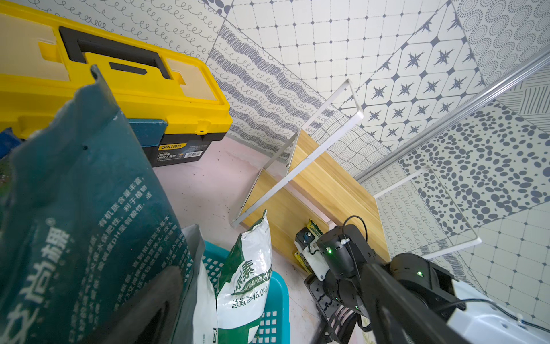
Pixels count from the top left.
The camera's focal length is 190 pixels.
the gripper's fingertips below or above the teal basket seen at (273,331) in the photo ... above
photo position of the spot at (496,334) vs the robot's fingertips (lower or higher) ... lower
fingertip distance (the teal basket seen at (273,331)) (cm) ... 28.3
